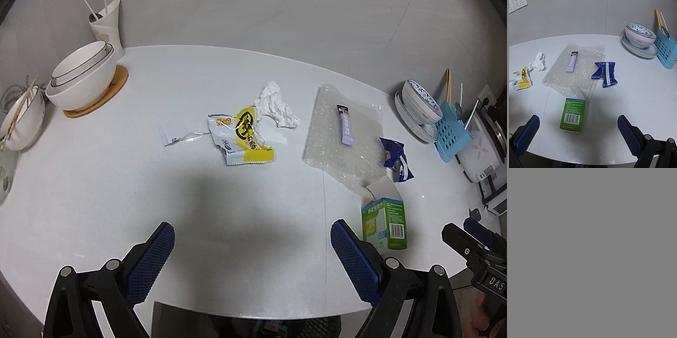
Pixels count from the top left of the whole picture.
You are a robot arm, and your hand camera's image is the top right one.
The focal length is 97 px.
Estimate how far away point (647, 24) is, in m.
0.322
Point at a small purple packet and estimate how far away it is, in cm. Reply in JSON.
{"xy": [572, 62], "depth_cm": 33.7}
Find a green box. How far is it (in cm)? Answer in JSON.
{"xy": [573, 115], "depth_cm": 20.4}
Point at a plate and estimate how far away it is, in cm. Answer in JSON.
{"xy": [644, 53], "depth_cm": 30.6}
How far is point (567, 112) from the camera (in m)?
0.210
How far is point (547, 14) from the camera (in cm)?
35.9
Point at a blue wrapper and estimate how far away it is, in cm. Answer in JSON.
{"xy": [606, 73], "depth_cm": 27.4}
